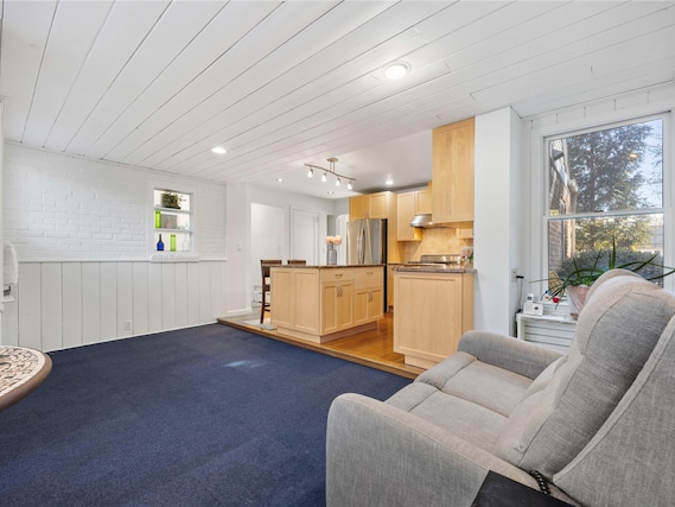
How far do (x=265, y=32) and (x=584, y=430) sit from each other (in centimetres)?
215

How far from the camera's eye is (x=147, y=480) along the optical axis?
1567 millimetres

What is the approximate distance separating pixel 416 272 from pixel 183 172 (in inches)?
150

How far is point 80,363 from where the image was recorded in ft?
10.7

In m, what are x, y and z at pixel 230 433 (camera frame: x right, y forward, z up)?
(-0.66, 1.96, -1.11)

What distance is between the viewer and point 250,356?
11.3ft

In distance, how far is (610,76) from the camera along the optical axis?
7.26 ft

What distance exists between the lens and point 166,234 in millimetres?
4832

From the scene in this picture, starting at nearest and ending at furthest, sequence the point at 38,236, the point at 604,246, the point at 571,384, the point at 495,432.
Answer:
the point at 571,384 → the point at 495,432 → the point at 604,246 → the point at 38,236

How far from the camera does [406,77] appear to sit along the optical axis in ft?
7.25

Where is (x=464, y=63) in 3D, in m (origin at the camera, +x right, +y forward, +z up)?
(0.82, 2.05, 1.22)

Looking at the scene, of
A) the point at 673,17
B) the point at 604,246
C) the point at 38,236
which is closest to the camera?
the point at 673,17

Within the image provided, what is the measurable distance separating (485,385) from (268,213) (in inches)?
249

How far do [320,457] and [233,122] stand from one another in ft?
9.18

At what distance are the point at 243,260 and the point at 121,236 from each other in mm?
1851

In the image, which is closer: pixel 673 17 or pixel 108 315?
pixel 673 17

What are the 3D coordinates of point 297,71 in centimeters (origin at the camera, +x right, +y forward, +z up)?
(-27, 213, 122)

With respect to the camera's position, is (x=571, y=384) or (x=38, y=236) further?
(x=38, y=236)

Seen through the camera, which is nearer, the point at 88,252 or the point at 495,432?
the point at 495,432

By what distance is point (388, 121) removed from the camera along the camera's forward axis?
298 centimetres

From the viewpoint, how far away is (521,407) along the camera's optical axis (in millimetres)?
1085

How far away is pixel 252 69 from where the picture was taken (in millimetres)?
2106

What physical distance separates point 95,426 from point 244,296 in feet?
11.8
